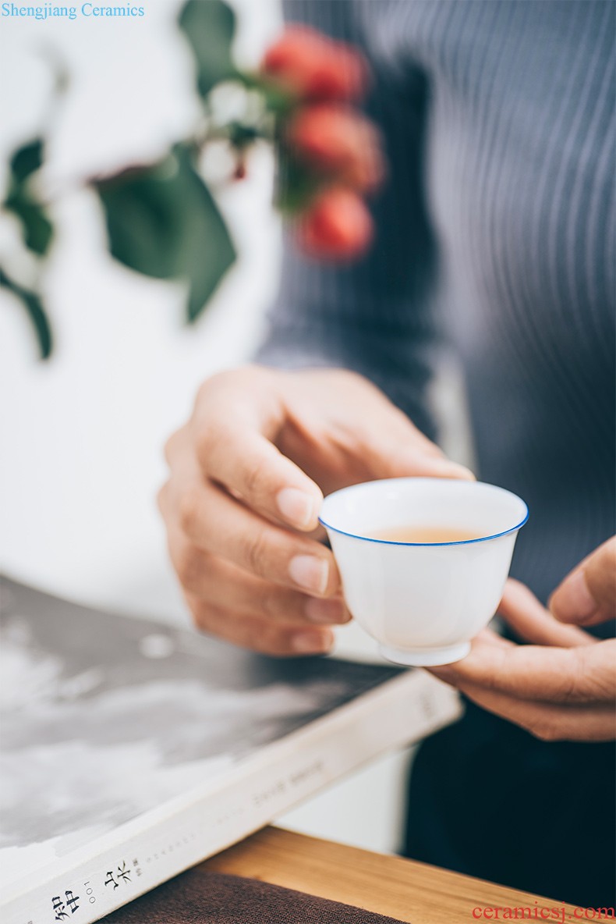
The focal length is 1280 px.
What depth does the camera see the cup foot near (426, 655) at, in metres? about 0.420 m
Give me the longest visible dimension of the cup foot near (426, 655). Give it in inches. about 1.1 in
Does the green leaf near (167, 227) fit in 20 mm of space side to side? no
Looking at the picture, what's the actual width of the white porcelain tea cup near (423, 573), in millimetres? about 60 mm
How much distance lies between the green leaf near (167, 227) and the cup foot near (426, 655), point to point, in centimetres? about 17.0 cm
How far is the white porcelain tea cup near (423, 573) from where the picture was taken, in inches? about 15.5 in
